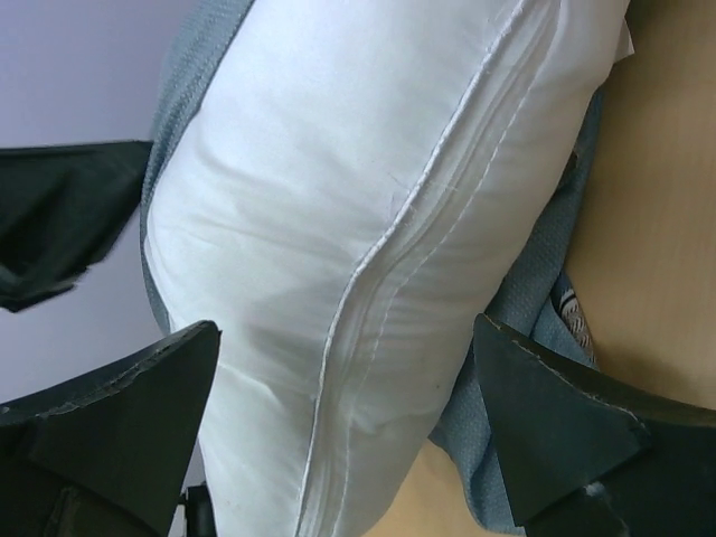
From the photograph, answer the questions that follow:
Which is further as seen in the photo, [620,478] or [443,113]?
[443,113]

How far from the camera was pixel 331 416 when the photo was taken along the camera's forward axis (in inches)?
7.02

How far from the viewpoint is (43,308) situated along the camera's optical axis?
2.230 feet

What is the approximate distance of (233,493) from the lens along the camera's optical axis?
0.636ft

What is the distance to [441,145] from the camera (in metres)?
0.140

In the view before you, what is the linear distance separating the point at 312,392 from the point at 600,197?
177mm

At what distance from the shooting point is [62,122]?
0.660 m

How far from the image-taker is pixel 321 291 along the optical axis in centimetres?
16.2

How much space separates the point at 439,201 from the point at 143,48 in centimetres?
73.6

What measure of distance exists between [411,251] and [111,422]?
10.2cm

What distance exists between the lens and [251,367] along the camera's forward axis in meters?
0.174

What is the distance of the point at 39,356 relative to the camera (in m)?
0.686

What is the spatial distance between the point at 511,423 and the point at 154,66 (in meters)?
0.784

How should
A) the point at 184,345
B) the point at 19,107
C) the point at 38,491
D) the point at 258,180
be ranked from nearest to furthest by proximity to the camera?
the point at 38,491
the point at 184,345
the point at 258,180
the point at 19,107

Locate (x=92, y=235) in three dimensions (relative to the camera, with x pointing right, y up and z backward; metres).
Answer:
(-0.134, 0.018, -0.219)

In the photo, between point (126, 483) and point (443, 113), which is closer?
point (126, 483)

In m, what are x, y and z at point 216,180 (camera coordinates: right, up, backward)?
(-0.057, 0.036, -0.174)
